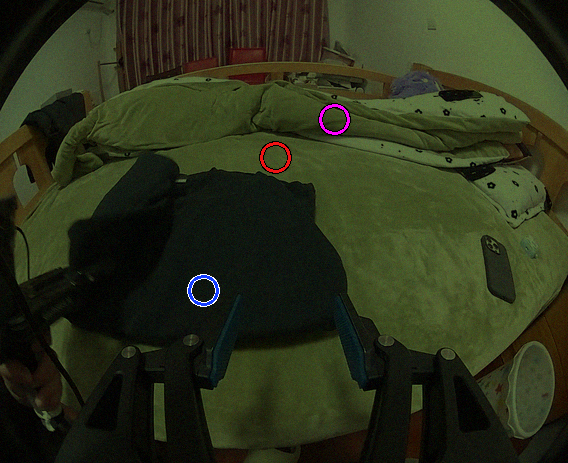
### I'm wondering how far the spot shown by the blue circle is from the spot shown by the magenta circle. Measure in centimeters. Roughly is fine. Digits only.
56

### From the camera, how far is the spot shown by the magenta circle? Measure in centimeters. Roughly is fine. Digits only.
54

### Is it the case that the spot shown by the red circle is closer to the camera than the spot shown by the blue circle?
No

